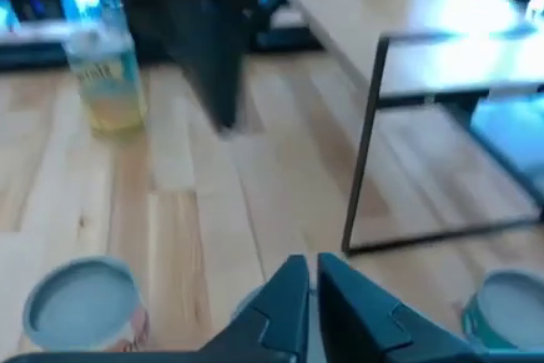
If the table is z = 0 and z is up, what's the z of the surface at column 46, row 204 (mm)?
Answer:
Roughly 0 millimeters
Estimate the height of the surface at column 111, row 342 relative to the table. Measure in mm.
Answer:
Roughly 50 millimeters
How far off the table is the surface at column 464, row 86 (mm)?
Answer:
Roughly 146 millimeters
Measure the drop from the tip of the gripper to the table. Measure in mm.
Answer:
Roughly 173 millimeters
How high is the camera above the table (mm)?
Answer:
Roughly 261 millimeters
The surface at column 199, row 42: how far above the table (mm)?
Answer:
Roughly 197 millimeters
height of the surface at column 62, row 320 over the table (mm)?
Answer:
Roughly 50 millimeters
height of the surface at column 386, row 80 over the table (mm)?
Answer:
Roughly 152 millimeters
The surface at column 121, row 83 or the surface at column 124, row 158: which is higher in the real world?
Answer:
The surface at column 121, row 83
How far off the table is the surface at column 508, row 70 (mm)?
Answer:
Roughly 152 millimeters
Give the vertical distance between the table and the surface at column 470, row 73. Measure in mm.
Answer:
Roughly 151 millimeters
